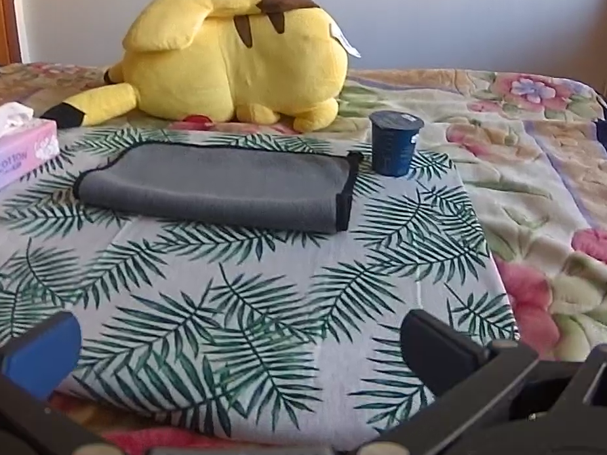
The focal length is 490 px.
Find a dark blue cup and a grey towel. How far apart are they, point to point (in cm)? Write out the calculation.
Dark blue cup: pixel (395, 132), depth ≈ 53.7 cm
Grey towel: pixel (231, 186), depth ≈ 52.0 cm
Offset in the image plane ≈ 19.8 cm
Depth offset = 53.7 - 52.0 = 1.7 cm
Straight-line distance = sqrt(offset in the image plane^2 + depth offset^2) = sqrt(19.8^2 + 1.7^2) = 19.9 cm
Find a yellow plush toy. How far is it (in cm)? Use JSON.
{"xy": [220, 56], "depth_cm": 75.4}
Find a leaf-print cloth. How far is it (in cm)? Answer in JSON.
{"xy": [216, 331], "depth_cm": 34.3}
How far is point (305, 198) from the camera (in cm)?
47.6
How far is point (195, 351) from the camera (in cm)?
32.2
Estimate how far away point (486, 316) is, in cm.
34.6
